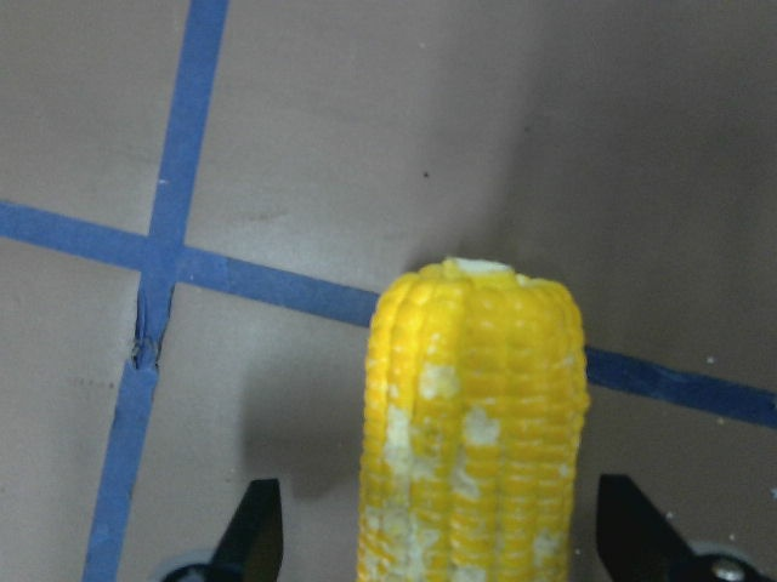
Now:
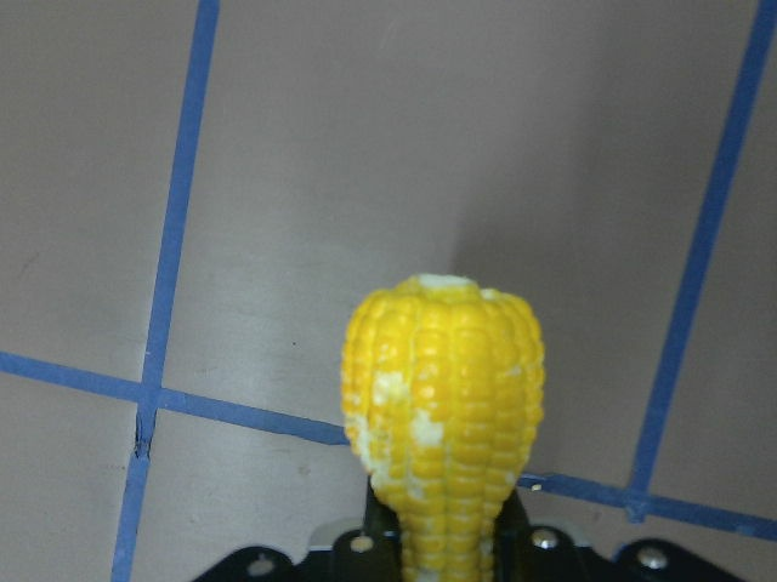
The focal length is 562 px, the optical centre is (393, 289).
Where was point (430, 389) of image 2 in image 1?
moved
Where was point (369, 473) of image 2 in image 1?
moved
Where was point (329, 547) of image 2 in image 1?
on the gripper
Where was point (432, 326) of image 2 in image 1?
moved
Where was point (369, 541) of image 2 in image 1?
on the gripper
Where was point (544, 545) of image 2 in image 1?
on the gripper
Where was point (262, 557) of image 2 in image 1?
on the gripper
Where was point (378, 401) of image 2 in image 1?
moved
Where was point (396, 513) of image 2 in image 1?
moved
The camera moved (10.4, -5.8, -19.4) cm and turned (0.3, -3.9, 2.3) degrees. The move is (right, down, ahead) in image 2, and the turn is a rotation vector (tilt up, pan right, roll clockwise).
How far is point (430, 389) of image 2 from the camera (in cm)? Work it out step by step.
In image 1: it moved, so can't triangulate
Depth by eye ≈ 12.9 cm
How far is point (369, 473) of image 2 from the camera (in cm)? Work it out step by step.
In image 1: it moved, so can't triangulate
Depth by eye ≈ 13.9 cm
